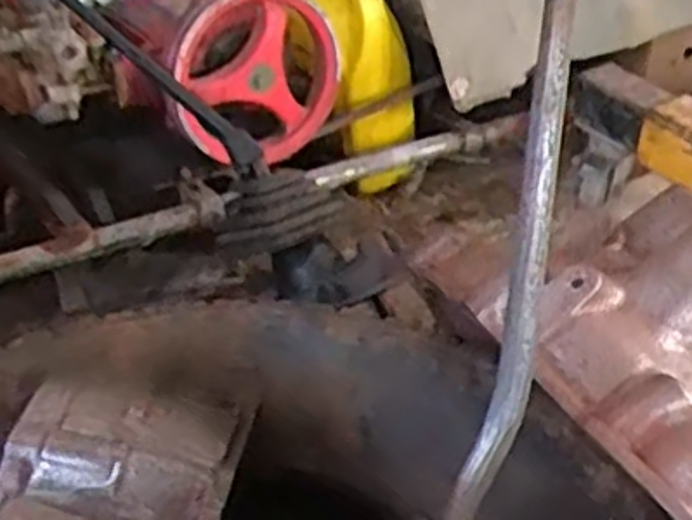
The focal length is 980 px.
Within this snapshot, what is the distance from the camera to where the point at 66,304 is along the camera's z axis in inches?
44.53

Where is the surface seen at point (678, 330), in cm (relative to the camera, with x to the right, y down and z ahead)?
(19.5, 4.1, 56.1)

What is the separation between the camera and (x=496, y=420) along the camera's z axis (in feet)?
1.606

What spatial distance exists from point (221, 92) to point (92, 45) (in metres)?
0.129

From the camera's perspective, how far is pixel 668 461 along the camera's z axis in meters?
0.484

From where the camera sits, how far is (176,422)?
618 millimetres

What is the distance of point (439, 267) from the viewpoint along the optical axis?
0.671m

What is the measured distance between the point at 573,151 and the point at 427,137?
20.8 cm

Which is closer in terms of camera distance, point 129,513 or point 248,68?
point 129,513

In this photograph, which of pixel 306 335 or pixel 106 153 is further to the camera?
pixel 106 153

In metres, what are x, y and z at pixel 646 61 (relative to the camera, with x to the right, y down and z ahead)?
(0.414, -0.275, 1.338)

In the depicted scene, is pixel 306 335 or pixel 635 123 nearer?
pixel 306 335

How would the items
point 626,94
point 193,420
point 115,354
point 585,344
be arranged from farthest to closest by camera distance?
point 626,94
point 115,354
point 193,420
point 585,344

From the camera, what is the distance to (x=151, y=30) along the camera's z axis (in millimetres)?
1019

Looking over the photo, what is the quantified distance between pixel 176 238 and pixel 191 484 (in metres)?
0.503

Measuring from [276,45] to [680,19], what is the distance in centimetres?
58.9

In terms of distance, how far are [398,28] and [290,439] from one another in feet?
1.997

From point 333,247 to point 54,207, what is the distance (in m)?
0.314

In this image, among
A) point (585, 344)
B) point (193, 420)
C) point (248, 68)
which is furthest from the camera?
point (248, 68)

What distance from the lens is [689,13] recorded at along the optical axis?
1.299 metres

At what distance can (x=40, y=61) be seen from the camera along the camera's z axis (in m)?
0.969

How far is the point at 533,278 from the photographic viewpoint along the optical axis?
47.0 centimetres

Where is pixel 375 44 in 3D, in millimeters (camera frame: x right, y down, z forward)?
(36, -253, 1173)
